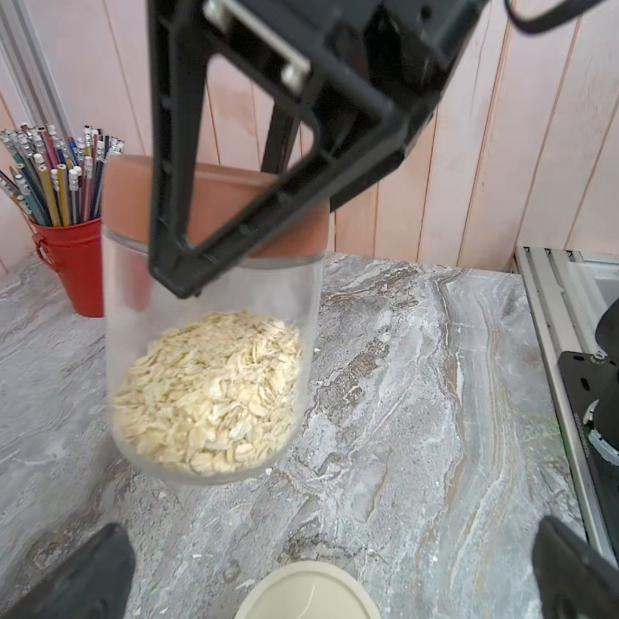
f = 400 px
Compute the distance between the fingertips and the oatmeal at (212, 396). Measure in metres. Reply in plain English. The oatmeal at (212, 396) lies roughly 0.069 meters from the fingertips.
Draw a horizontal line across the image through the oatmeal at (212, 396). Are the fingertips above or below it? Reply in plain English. The fingertips appear below the oatmeal at (212, 396) in the image.
